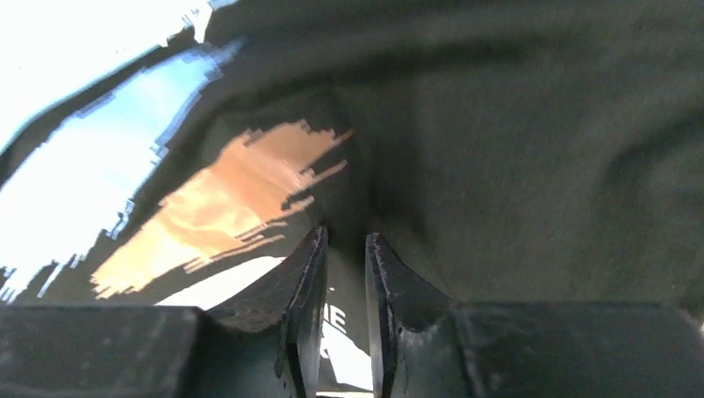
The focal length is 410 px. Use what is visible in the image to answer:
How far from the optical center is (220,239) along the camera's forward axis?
0.187 m

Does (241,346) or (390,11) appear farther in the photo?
(390,11)

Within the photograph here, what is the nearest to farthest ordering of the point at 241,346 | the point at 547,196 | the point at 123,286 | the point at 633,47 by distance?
the point at 241,346 → the point at 633,47 → the point at 547,196 → the point at 123,286

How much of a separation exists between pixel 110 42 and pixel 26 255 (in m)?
0.128

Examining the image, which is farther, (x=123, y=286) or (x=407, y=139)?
(x=123, y=286)

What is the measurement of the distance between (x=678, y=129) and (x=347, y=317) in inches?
5.20

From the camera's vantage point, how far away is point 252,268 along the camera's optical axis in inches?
7.55

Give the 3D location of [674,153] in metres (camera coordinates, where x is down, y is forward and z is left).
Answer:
(-0.013, 0.112, -0.090)

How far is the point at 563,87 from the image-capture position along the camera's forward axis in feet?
0.370

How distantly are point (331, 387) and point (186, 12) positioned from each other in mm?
191

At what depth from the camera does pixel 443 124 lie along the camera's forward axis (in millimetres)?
126

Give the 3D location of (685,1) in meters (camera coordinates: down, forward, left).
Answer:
(-0.048, 0.098, -0.082)

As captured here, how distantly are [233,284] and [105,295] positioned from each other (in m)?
0.081

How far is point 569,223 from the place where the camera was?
12.8 cm

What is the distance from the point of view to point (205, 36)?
142mm

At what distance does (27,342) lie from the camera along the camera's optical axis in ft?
0.108

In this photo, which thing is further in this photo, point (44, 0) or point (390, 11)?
point (44, 0)

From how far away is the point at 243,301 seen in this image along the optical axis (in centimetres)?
8.3

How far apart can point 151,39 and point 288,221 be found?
83mm

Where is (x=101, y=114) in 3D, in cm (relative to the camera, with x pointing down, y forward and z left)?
(-3.3, 15.7, 9.8)

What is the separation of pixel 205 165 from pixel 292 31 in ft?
0.207

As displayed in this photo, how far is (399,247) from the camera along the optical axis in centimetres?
15.0

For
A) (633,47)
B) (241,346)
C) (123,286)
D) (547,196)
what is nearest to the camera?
(241,346)
